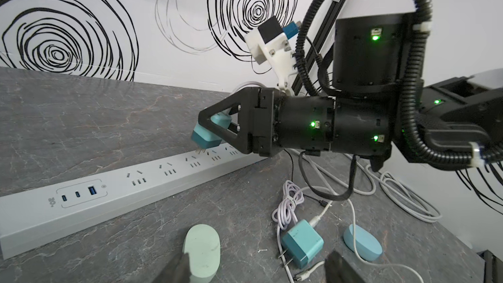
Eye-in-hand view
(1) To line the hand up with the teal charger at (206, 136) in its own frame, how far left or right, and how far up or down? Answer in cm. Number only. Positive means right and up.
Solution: (-6.0, -4.3)
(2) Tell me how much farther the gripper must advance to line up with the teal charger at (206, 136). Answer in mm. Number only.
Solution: 180
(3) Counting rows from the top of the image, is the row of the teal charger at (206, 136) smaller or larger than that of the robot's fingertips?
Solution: smaller
